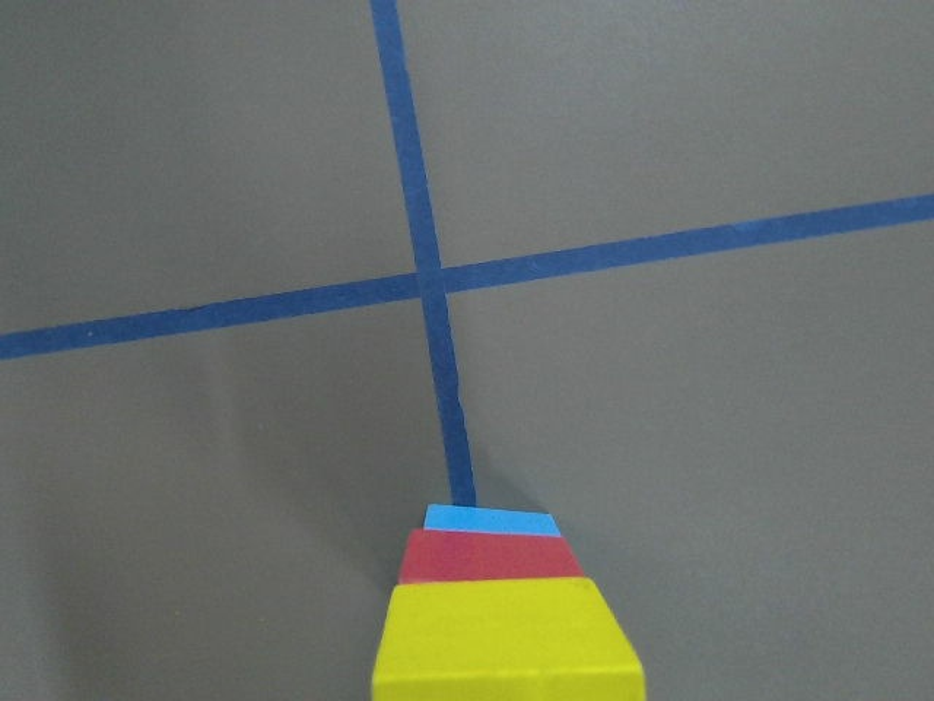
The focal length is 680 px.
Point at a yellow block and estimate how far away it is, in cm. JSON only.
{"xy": [498, 638], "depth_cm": 15.4}
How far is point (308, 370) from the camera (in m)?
0.270
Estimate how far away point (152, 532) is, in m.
0.272
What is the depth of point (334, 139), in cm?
26.6
